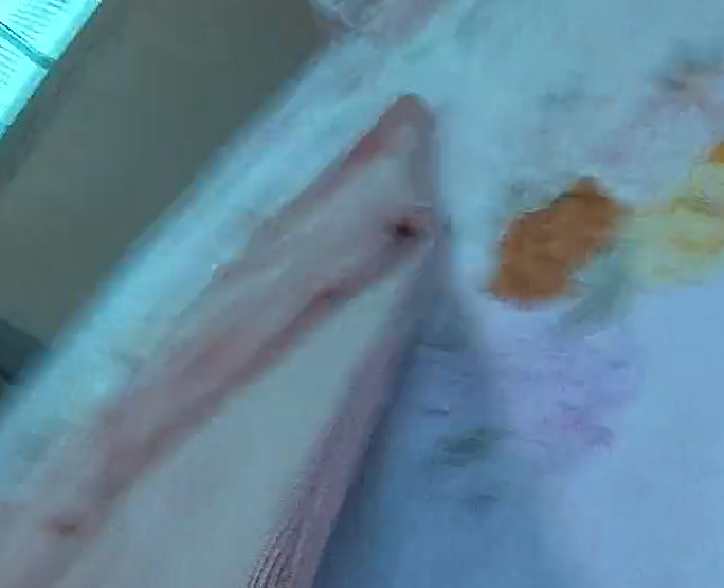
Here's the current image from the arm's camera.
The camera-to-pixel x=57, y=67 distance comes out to 199.2cm.
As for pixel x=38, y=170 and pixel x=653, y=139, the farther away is pixel x=38, y=170.
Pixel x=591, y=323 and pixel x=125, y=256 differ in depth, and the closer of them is pixel x=591, y=323.
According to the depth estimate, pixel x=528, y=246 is 33.2cm from the camera.
